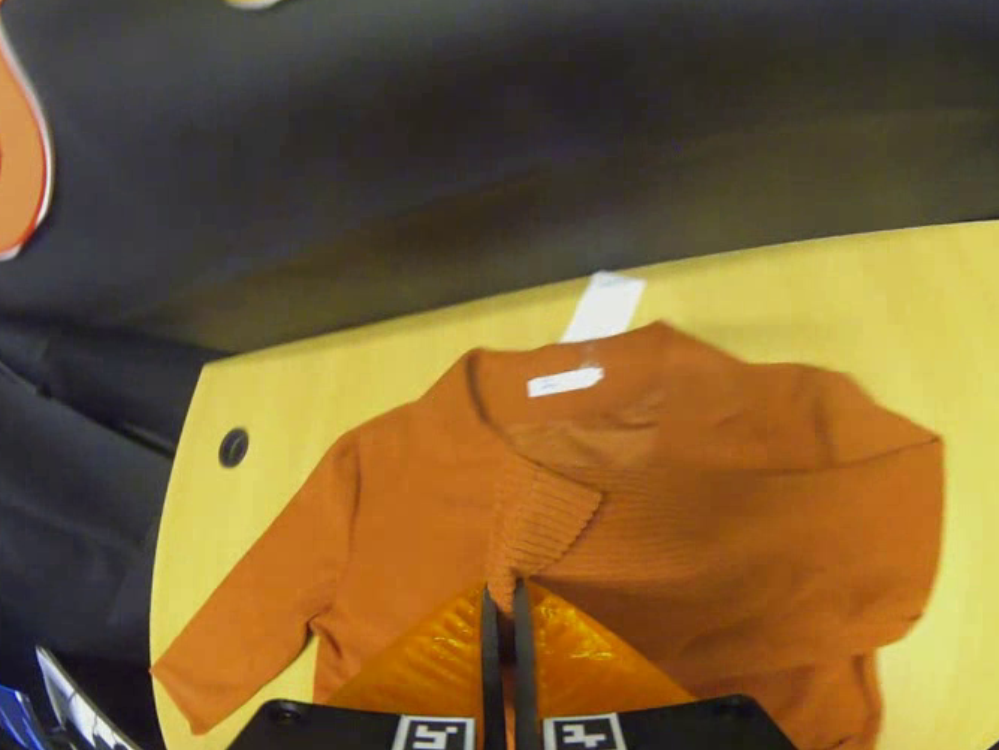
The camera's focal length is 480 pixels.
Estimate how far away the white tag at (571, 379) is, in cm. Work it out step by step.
Physical span ≈ 6.2 cm
Edge pixels: (527, 390), (601, 373)
Apparent span = √((601 − 527)² + (390 − 373)²) = 76 px
Depth = focal length × physical span / apparent span = 480 × 6.2 / 76 = 39.2 cm
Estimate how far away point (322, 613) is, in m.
0.337
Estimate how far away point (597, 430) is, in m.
0.350
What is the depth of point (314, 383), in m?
0.507
